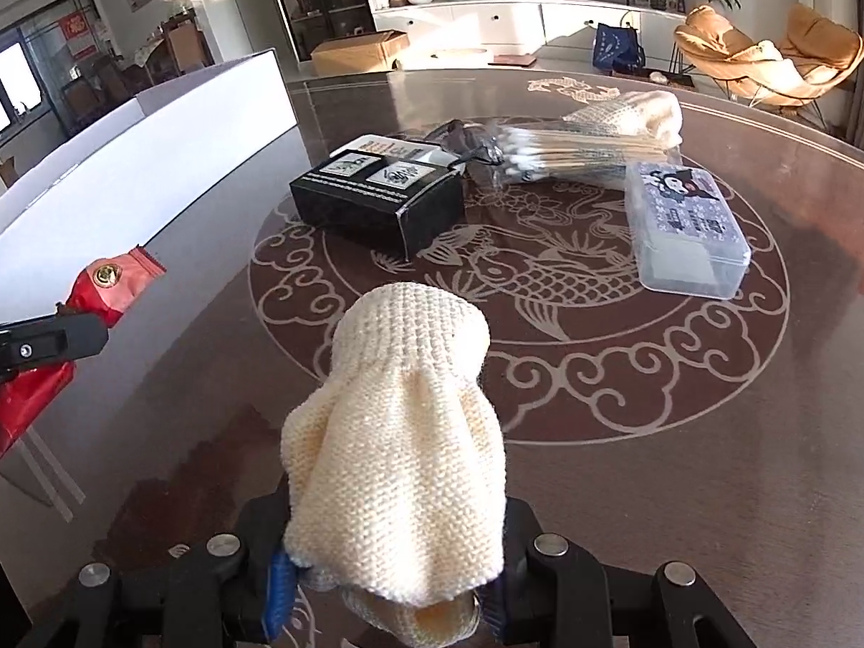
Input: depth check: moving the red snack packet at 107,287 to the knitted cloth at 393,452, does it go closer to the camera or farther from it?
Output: closer
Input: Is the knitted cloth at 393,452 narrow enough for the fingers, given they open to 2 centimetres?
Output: no
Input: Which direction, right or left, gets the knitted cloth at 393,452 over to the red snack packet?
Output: left
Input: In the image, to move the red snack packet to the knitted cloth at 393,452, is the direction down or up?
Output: down
